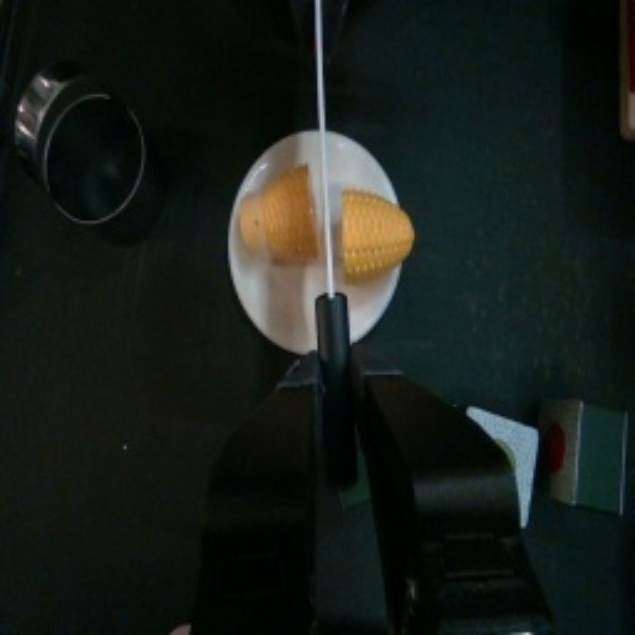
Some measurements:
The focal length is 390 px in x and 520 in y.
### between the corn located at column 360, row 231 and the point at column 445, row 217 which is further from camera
The point at column 445, row 217.

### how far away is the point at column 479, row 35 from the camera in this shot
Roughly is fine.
Approximately 11 inches.

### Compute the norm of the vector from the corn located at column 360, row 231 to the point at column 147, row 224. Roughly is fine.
Approximately 5 inches.

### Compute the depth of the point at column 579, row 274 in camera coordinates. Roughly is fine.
Approximately 10 inches.

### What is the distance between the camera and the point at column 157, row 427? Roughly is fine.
Approximately 9 inches.

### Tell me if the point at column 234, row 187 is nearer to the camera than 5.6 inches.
Nope.

